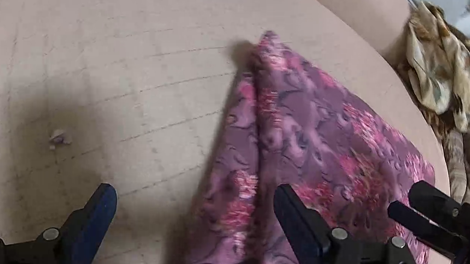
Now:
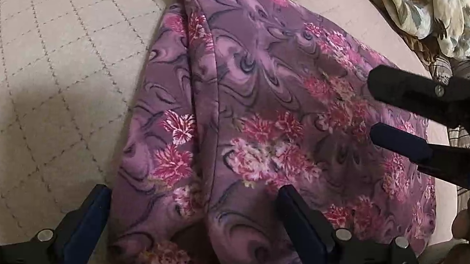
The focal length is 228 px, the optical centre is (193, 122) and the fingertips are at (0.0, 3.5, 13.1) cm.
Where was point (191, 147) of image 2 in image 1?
[253, 202]
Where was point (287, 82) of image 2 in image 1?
[326, 158]
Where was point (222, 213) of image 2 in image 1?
[274, 255]
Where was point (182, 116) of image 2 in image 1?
[250, 176]
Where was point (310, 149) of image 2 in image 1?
[336, 212]
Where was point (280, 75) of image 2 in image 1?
[323, 151]
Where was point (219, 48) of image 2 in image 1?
[285, 124]
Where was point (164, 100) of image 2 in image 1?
[238, 161]
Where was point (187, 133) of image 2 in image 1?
[252, 190]
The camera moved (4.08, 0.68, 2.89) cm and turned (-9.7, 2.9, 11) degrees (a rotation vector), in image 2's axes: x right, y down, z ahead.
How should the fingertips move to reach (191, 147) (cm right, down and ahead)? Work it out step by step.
Same point in image 1: (253, 202)
Lens distortion: too large to triangulate
Estimated depth ~ 12.3 cm
Right of the camera = (x - centre x) * depth / focal length = (191 - 193) * 12.3 / 228 = -0.1 cm
Down from the camera = (y - centre y) * depth / focal length = (147 - 122) * 12.3 / 228 = 1.3 cm
Offset = (right, down, depth) - fingertips = (-0.1, 1.3, 12.3) - (0.0, 3.5, 13.1) = (-0.1, -2.2, -0.8) cm
Would the fingertips close on that exact spot? no
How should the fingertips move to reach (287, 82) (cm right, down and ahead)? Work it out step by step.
Same point in image 1: (326, 158)
Lens distortion: too large to triangulate
Estimated depth ~ 14.2 cm
Right of the camera ~ 6.2 cm
Down from the camera ~ -2.7 cm
Offset = (right, down, depth) - fingertips = (6.2, -2.7, 14.2) - (0.0, 3.5, 13.1) = (6.2, -6.2, 1.1) cm
Would the fingertips close on that exact spot? no
